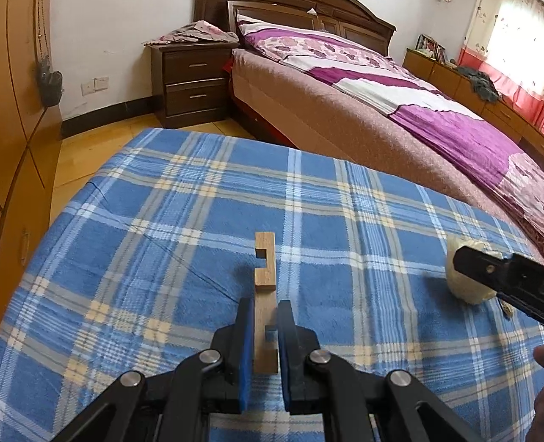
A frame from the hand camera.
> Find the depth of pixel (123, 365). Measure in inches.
4
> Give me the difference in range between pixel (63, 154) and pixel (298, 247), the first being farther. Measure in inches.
38
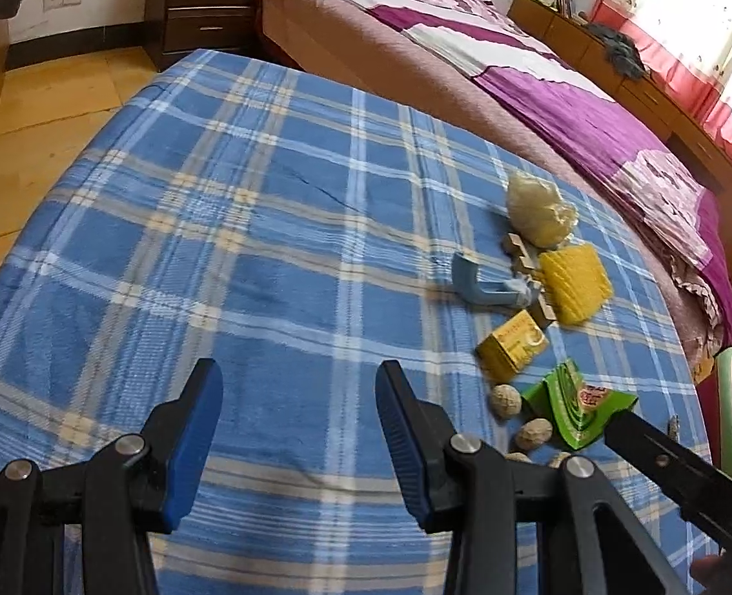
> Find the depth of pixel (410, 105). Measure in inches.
38
